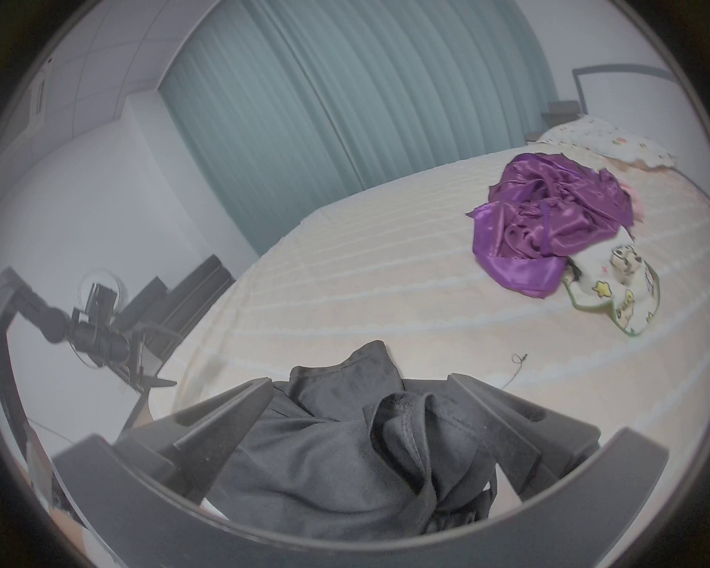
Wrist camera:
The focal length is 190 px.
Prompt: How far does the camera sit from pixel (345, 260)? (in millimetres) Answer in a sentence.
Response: From the viewpoint of this photo, pixel (345, 260) is 460 mm away.

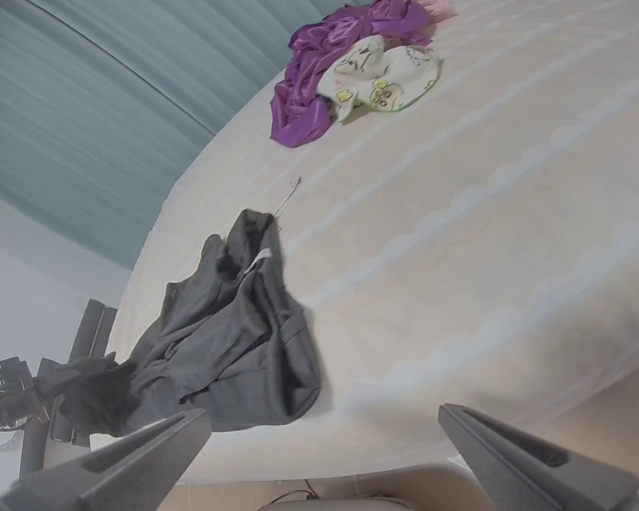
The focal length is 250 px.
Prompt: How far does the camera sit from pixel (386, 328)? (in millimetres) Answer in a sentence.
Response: From the viewpoint of this photo, pixel (386, 328) is 140 mm away.

